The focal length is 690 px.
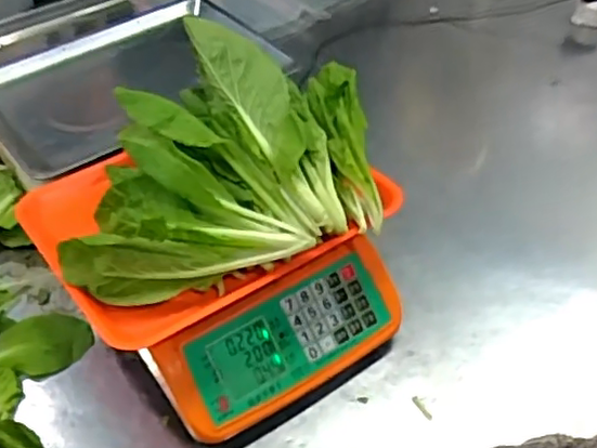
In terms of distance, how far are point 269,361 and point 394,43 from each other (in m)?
0.646

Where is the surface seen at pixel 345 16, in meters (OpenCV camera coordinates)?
(0.069, -0.321, 1.139)

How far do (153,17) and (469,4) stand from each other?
1.975 feet

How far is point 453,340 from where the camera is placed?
2.209 ft

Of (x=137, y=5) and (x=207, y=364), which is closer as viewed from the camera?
(x=207, y=364)

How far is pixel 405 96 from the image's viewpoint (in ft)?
3.617

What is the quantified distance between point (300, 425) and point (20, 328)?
0.293 metres

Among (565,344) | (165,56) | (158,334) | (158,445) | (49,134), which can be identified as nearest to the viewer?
(158,334)

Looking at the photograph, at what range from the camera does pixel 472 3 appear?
4.145 feet

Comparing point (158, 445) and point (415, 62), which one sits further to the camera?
point (415, 62)

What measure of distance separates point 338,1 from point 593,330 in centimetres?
68.5

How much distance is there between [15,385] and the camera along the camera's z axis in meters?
0.620

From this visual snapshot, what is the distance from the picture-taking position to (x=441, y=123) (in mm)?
1117

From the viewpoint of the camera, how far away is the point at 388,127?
1.099 m

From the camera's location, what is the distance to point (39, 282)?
0.721 metres

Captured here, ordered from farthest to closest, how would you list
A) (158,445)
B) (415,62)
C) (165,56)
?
(415,62) > (165,56) > (158,445)

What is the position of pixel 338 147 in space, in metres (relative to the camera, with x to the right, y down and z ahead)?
(0.033, -0.063, 0.606)

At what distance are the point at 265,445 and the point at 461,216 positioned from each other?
39.1cm

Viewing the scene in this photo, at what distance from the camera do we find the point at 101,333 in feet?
1.718

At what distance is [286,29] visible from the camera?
1.102 meters

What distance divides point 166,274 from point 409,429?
256 mm

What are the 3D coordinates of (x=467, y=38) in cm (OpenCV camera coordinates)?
(25.4, -27.7, 111.0)
